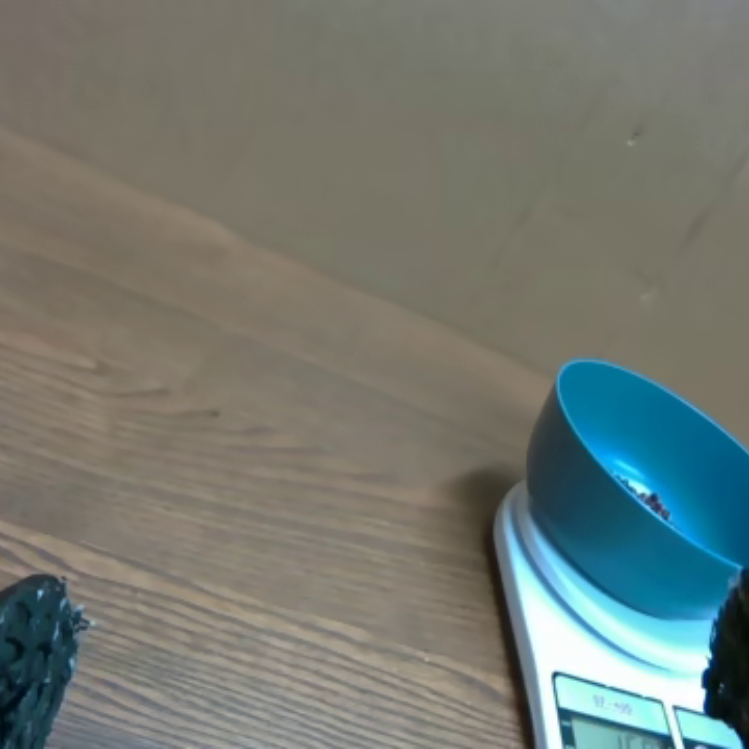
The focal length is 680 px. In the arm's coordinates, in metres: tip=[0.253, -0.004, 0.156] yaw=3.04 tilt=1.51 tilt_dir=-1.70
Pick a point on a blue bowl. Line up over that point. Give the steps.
Blue bowl: at (623, 435)
Where the gripper would land: below the image
Offset right in the image ≈ 0.215 m
Offset up in the image ≈ 0.309 m
Image right, in the arm's axes = (cos(yaw), sin(yaw)) = (cos(3.04), sin(3.04)) = (-0.995, 0.101)
Image up, in the arm's axes = (-sin(yaw), cos(yaw)) = (-0.101, -0.995)
Move = offset right × image right + offset up × image up = 0.215 × (-0.995, 0.101) + 0.309 × (-0.101, -0.995) = (-0.245, -0.286) m
New position = tip + move = (0.253, -0.004) + (-0.245, -0.286) = (0.008, -0.290) m
Distance to move = √((-0.245)² + (-0.286)²) = 0.377 m
Already lined up (within 0.02 m)? 0.377 ≥ 0.02, so no
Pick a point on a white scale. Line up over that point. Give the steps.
White scale: at (614, 662)
Where the gripper would land: below the image
Offset right in the image ≈ 0.194 m
Offset up in the image ≈ 0.156 m
Image right, in the arm's axes = (cos(yaw), sin(yaw)) = (cos(3.04), sin(3.04)) = (-0.995, 0.101)
Image up, in the arm's axes = (-sin(yaw), cos(yaw)) = (-0.101, -0.995)
Move = offset right × image right + offset up × image up = 0.194 × (-0.995, 0.101) + 0.156 × (-0.101, -0.995) = (-0.209, -0.136) m
New position = tip + move = (0.253, -0.004) + (-0.209, -0.136) = (0.044, -0.140) m
Distance to move = √((-0.209)² + (-0.136)²) = 0.249 m
Already lined up (within 0.02 m)? 0.249 ≥ 0.02, so no
